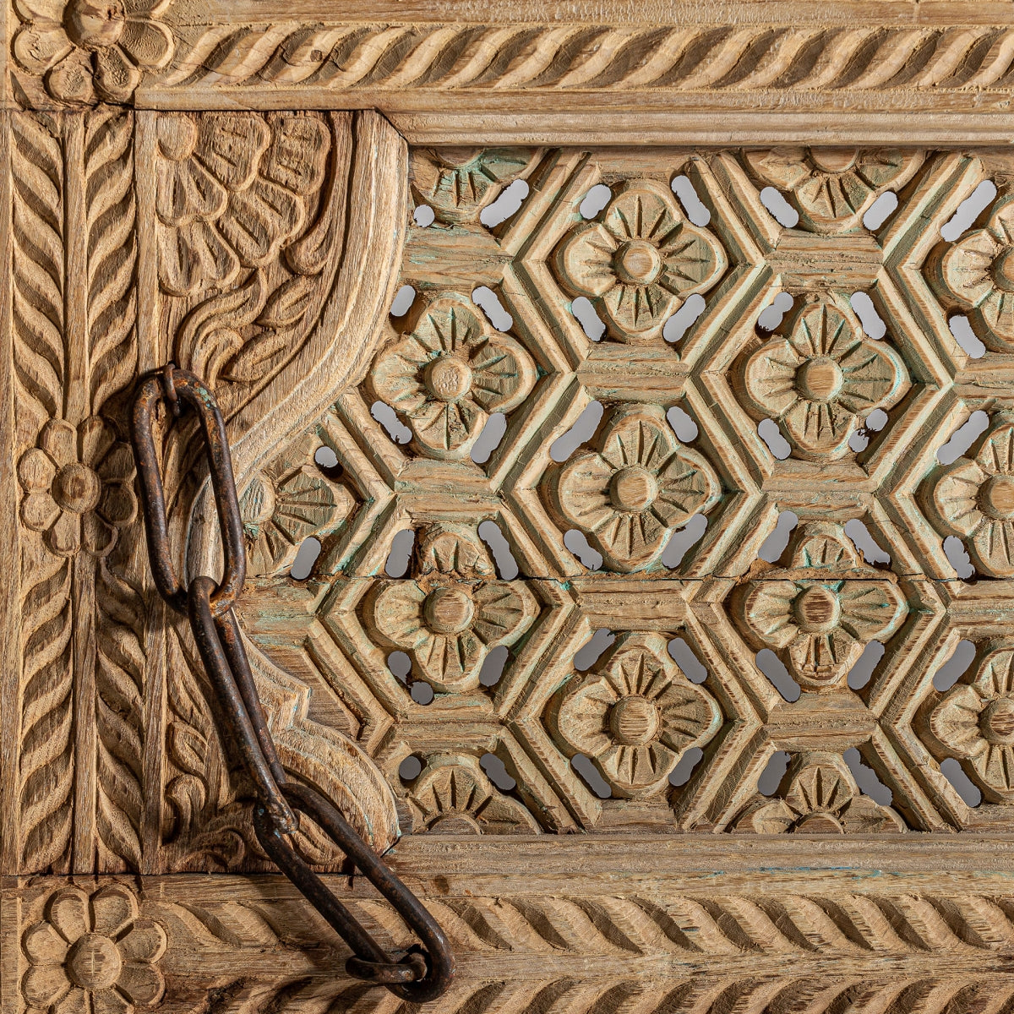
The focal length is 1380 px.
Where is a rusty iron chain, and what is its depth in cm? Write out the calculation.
Position in the image: (248, 708)
Endpoints: (141, 378), (415, 1002)
Size in pixels = √((415 - 141)² + (1002 - 378)²) = 682 px
Actual size ≈ 21.0 cm
Distance = focal length · actual size / size in pixels = 1380 · 21.0 / 682 = 42.5 cm
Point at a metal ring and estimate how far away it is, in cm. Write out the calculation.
Position in the image: (157, 493)
Endpoints: (167, 371), (216, 617)
Size in pixels = √((216 - 167)² + (617 - 371)²) = 251 px
Actual size ≈ 7.7 cm
Distance = focal length · actual size / size in pixels = 1380 · 7.7 / 251 = 42.3 cm
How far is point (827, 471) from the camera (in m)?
0.458
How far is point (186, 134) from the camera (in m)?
0.437
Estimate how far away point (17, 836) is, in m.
0.447
